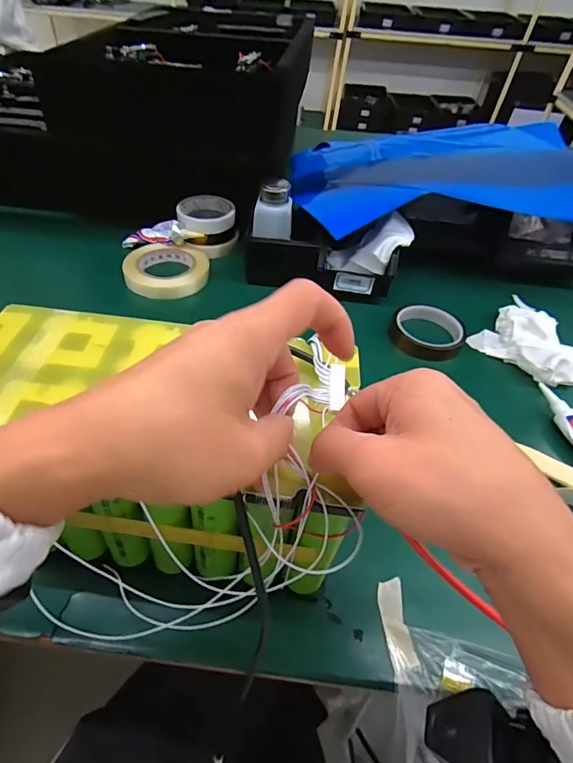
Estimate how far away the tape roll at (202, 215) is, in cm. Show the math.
Edges: (176, 215), (235, 215)
Physical size ≈ 9.4 cm
Size in pixels = 235 - 176 = 59 px
Focal length ≈ 430 px
Distance = focal length * physical size / size in pixels = 430 * 9.4 / 59 = 68.5 cm
